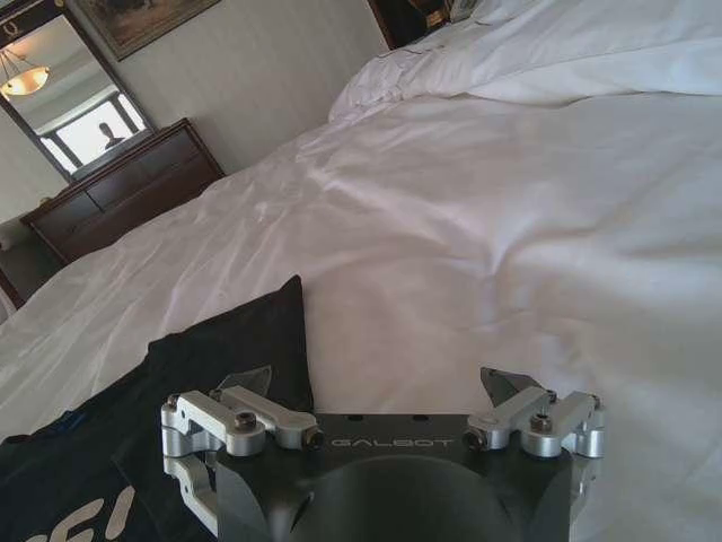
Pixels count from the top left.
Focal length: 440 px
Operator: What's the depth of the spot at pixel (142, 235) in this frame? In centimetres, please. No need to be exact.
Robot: Its depth is about 120 cm.
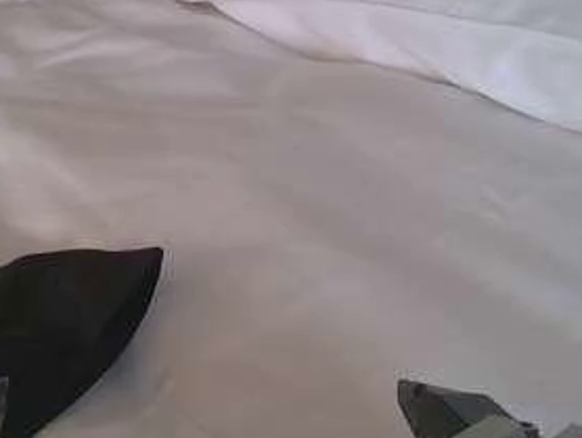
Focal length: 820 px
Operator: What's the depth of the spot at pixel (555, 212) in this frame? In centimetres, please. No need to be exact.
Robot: Its depth is about 32 cm.
